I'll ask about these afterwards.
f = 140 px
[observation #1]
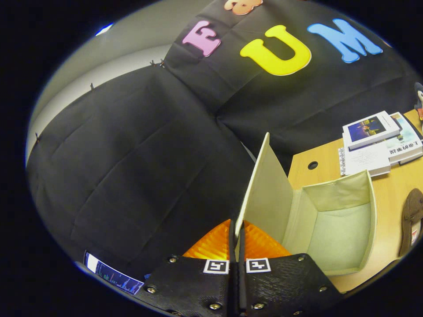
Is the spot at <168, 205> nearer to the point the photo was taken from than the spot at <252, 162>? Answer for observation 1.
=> yes
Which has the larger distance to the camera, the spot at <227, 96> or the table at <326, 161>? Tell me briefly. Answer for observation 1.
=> Probably the spot at <227, 96>.
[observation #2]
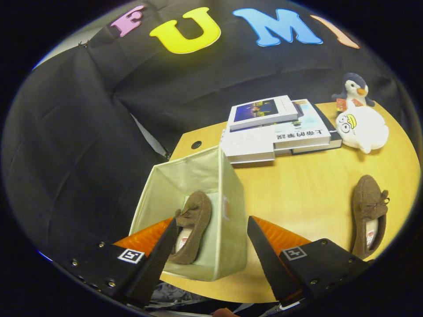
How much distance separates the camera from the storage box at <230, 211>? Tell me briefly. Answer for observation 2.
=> It's about 0.225 meters away.
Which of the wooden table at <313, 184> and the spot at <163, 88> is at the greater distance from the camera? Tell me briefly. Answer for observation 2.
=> The spot at <163, 88> is the farther one.
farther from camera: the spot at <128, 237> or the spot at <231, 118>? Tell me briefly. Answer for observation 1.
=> The spot at <231, 118> is farther.
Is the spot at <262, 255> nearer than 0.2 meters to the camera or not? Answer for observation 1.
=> yes
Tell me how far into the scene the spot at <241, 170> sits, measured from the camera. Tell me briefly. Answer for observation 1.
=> 0.925 meters from the camera.
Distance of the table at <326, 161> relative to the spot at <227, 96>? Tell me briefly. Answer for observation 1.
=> ~0.716 meters
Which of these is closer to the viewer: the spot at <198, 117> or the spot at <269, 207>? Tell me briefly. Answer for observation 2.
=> The spot at <269, 207> is closer to the camera.
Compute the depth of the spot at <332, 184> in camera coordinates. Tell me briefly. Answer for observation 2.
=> Close to 0.258 meters.
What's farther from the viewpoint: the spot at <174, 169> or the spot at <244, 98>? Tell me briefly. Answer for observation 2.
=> Farther: the spot at <244, 98>
